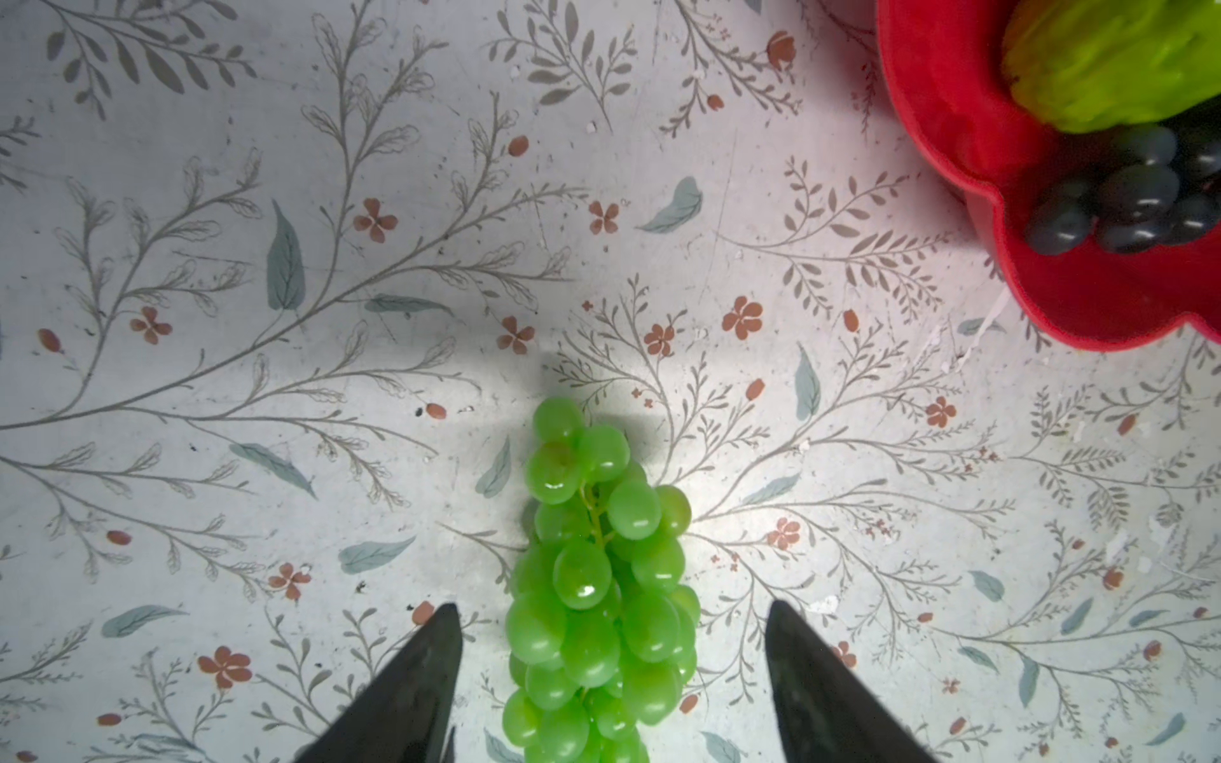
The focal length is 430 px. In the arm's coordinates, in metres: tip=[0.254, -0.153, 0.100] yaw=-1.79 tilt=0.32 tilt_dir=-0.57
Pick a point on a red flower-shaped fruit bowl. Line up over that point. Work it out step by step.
Red flower-shaped fruit bowl: at (1104, 300)
Going straight down, the gripper lands at: (589, 522)
Offset right in the image ≈ 0.184 m
Offset up in the image ≈ 0.068 m
Image right, in the arm's axes = (cos(yaw), sin(yaw)) = (cos(-1.79), sin(-1.79)) = (-0.217, -0.976)
Image up, in the arm's axes = (-sin(yaw), cos(yaw)) = (0.976, -0.217)
Move = offset right × image right + offset up × image up = 0.184 × (-0.217, -0.976) + 0.068 × (0.976, -0.217) = (0.026, -0.194) m
New position = tip + move = (0.254, -0.153) + (0.026, -0.194) = (0.280, -0.347) m
Distance to move = √(0.026² + (-0.194)²) = 0.196 m
Lined up already (within 0.02 m)? 0.196 ≥ 0.02, so no
